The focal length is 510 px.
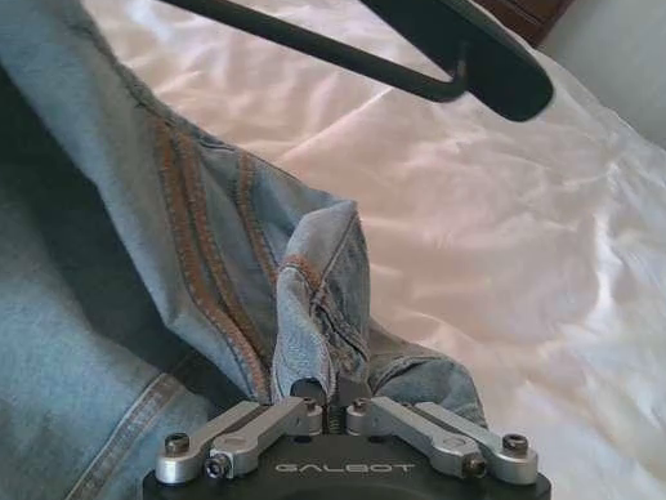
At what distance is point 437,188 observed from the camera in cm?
59.6

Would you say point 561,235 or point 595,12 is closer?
point 561,235

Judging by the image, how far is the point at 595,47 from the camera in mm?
2938

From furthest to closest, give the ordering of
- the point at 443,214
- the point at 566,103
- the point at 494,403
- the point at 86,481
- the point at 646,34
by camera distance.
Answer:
1. the point at 646,34
2. the point at 566,103
3. the point at 443,214
4. the point at 494,403
5. the point at 86,481

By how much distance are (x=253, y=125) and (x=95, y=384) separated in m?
0.346

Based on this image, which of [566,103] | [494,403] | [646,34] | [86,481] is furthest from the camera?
[646,34]

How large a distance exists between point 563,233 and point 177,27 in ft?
1.792

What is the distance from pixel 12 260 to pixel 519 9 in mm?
2864

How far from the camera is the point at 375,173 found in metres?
0.560

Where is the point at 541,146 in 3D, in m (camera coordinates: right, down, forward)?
(0.356, -0.177, 0.891)

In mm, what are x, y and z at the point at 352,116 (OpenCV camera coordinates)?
(22, -161, 619)

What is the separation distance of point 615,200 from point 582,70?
2.477 m

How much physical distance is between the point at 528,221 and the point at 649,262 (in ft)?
0.793

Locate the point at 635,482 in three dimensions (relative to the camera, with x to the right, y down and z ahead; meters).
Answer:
(0.251, 0.193, 0.420)

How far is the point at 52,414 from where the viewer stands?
23.4 centimetres

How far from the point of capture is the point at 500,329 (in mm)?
494

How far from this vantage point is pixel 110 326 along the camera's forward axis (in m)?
0.265

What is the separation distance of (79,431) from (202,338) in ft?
0.245

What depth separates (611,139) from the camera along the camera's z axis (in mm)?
1182

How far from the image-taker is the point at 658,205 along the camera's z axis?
3.311ft

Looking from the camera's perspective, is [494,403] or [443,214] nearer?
[494,403]

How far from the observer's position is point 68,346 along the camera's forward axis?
0.242m

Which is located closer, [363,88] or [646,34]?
[363,88]
